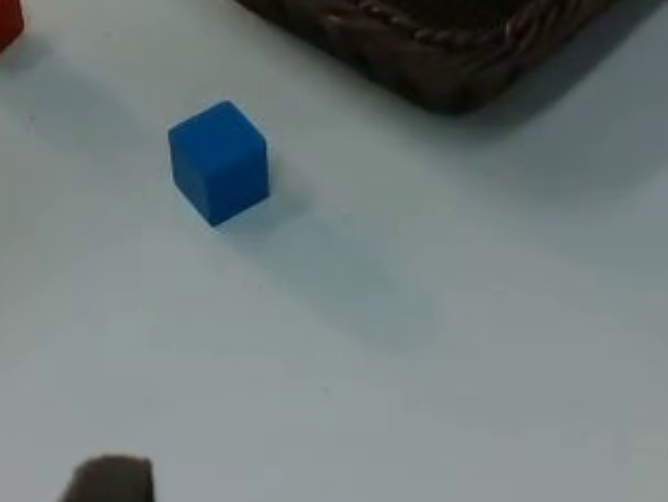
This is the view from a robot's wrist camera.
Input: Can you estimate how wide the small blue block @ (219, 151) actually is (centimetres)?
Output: 3.8
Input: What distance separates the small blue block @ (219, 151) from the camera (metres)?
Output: 0.485
